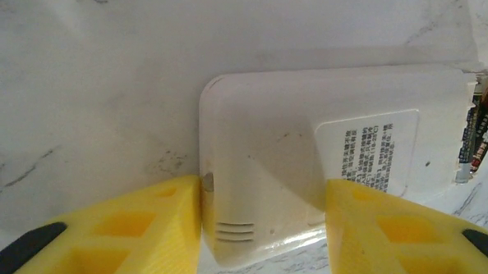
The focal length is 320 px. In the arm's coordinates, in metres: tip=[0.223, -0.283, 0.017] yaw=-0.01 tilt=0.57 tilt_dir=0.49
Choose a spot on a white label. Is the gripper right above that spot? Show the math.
White label: pixel (370, 159)
Where the gripper would land: (265, 193)
Offset right in the image ≈ 0.029 m
Offset up in the image ≈ 0.009 m
Image right, in the arm's axes = (cos(yaw), sin(yaw)) = (cos(-0.01), sin(-0.01)) = (1.000, -0.010)
Image up, in the arm's axes = (-sin(yaw), cos(yaw)) = (0.010, 1.000)
Move = offset right * image right + offset up * image up = 0.029 * (1.000, -0.010) + 0.009 * (0.010, 1.000) = (0.029, 0.009) m
Goal = tip + move = (0.223, -0.283) + (0.029, 0.009) = (0.252, -0.274) m
Distance to move = sqrt(0.029^2 + 0.009^2) = 0.030 m
Lined up (within 0.02 m)? 0.030 >= 0.02, so no
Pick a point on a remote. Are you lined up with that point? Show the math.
Remote: pixel (263, 135)
Where the gripper would land: (265, 193)
Offset right in the image ≈ -0.006 m
Offset up in the image ≈ 0.023 m
Image right, in the arm's axes = (cos(yaw), sin(yaw)) = (cos(-0.01), sin(-0.01)) = (1.000, -0.010)
Image up, in the arm's axes = (-sin(yaw), cos(yaw)) = (0.010, 1.000)
Move = offset right * image right + offset up * image up = -0.006 * (1.000, -0.010) + 0.023 * (0.010, 1.000) = (-0.006, 0.023) m
Goal = tip + move = (0.223, -0.283) + (-0.006, 0.023) = (0.217, -0.260) m
Distance to move = sqrt((-0.006)^2 + 0.023^2) = 0.024 m
Lined up (within 0.02 m)? 0.024 >= 0.02, so no
